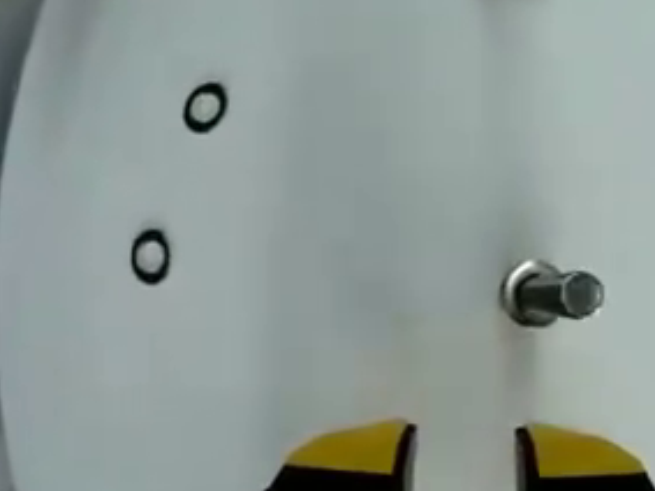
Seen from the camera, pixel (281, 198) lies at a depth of 158 millimetres.
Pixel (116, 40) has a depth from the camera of 184 millimetres.
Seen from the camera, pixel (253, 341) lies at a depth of 156 millimetres.
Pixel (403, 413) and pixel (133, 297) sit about 101 millimetres from each other.
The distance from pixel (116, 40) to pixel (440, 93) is 139 millimetres.
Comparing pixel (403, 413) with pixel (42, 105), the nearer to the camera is pixel (403, 413).
